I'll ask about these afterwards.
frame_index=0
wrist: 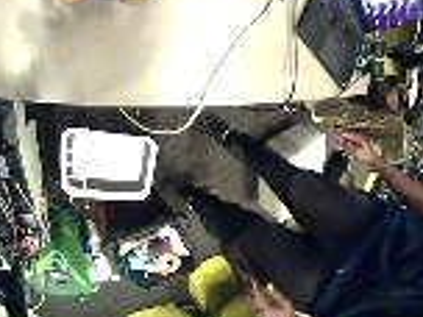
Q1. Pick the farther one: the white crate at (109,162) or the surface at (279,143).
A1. The farther one is the surface at (279,143).

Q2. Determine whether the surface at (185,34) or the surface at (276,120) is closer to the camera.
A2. Looks like the surface at (185,34).

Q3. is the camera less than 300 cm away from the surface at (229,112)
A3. Yes.

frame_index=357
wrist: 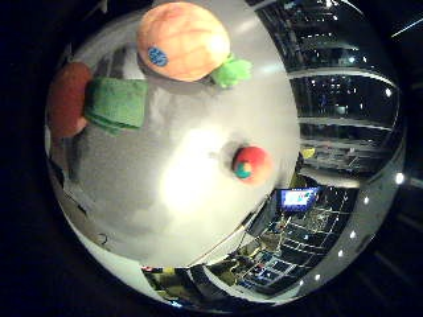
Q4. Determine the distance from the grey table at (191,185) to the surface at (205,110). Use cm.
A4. About 12.3 cm.

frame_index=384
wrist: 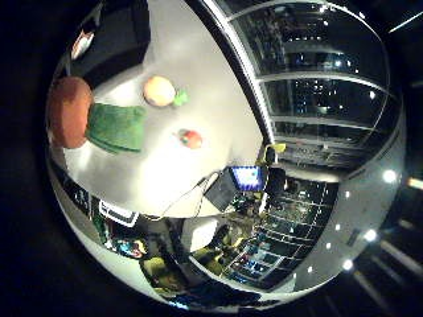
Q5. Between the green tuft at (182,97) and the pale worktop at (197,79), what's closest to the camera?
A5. The nearer one is the green tuft.

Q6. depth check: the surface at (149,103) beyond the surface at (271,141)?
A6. No.

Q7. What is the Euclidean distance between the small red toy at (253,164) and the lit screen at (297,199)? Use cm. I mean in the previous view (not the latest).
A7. ~52.6 cm

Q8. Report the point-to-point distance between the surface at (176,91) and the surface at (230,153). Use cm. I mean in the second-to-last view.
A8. About 14.7 cm apart.

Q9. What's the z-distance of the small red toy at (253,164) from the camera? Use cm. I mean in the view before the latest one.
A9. Its depth is about 15.3 cm.

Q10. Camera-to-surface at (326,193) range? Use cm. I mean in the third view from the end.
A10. Depth: 74.4 cm.

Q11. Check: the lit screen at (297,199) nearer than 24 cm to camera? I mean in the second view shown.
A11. No.

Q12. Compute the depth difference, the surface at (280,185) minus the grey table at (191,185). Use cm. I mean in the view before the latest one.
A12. 38.3 cm behind.

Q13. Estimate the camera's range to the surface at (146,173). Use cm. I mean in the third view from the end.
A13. 97.0 cm or so.

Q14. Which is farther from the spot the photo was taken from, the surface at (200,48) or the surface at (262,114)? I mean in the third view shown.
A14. My answer is the surface at (262,114).

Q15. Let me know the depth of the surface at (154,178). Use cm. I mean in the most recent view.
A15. 31.3 cm, roughly.

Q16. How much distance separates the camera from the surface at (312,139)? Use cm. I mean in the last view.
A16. About 246.0 cm.

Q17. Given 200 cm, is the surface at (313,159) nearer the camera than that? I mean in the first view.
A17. Yes.

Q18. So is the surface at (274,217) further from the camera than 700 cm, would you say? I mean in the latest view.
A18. No.

